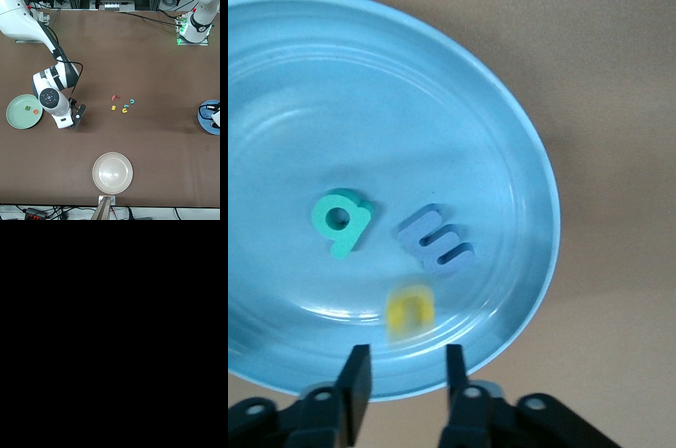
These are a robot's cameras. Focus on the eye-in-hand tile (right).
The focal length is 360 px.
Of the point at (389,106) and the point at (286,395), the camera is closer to the point at (389,106).
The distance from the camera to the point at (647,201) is 0.176 m.
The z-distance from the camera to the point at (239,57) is 0.128 m.
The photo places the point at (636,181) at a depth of 0.171 m.
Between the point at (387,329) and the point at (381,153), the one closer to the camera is the point at (381,153).
